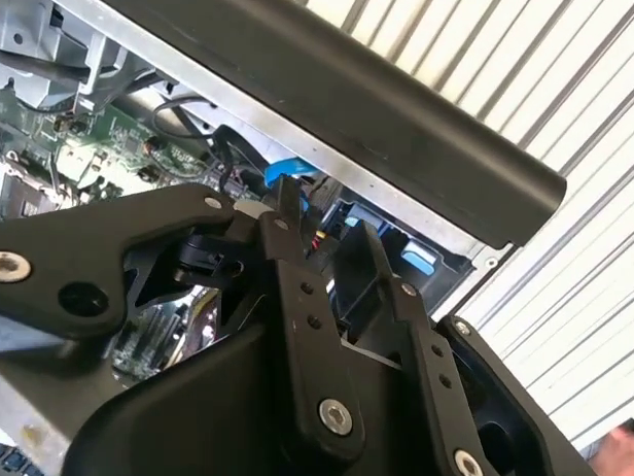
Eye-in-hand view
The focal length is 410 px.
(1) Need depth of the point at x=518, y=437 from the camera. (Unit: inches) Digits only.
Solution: 3.7
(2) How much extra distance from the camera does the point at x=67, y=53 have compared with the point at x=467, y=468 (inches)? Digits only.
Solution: 7.0
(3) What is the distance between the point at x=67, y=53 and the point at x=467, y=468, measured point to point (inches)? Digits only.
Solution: 11.7
